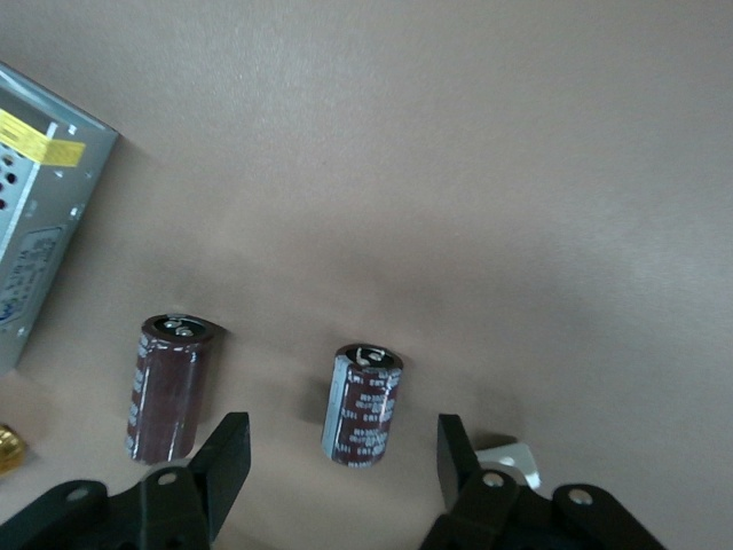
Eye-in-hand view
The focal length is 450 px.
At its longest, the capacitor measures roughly 0.054 m.
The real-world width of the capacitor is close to 0.028 m.
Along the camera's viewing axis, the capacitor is 0.187 m out.
